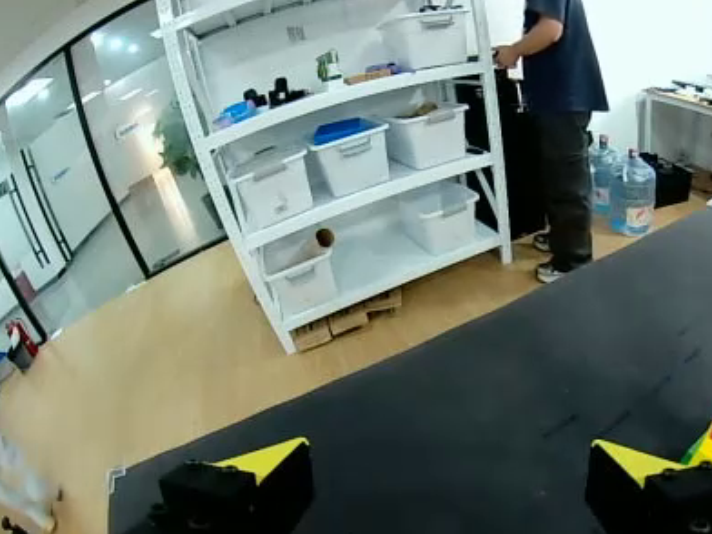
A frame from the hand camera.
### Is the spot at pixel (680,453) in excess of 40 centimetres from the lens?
no

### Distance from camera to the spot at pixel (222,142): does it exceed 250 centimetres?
no

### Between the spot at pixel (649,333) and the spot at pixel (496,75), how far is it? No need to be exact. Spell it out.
one hundred seventy-two centimetres

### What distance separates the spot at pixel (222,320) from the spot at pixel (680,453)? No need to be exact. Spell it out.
two hundred nineteen centimetres

